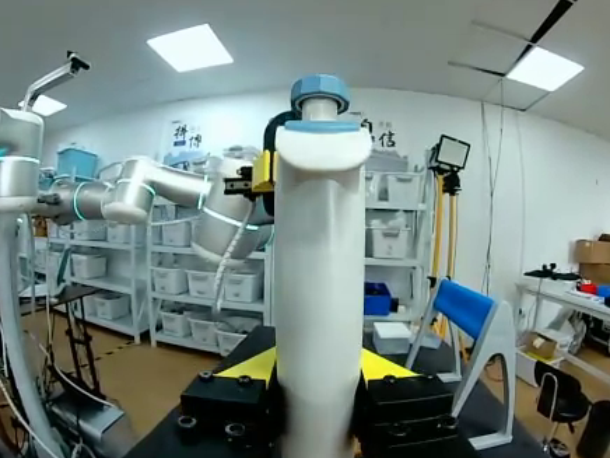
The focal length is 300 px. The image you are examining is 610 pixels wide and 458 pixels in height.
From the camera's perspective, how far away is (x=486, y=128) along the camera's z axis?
254.6cm

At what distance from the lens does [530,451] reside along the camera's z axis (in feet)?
0.90

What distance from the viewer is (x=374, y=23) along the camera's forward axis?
1716 mm

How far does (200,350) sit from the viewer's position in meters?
2.44

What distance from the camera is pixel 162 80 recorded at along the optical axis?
2542 mm

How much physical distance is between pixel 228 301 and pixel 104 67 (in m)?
2.58

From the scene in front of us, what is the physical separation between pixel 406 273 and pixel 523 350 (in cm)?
131.8

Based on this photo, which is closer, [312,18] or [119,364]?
[312,18]

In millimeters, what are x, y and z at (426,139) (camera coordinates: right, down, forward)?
(1174, -892, 2633)

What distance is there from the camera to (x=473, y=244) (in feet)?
8.31

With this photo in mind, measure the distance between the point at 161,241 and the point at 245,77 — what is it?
1.80m

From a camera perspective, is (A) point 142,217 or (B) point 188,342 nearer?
(A) point 142,217

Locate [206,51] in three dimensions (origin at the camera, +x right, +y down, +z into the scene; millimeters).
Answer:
(-848, -1510, 2077)

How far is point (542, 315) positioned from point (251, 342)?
3198 millimetres

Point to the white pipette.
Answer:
[321, 322]

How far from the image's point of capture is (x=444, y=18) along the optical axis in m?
1.50

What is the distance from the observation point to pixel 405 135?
104.71 inches
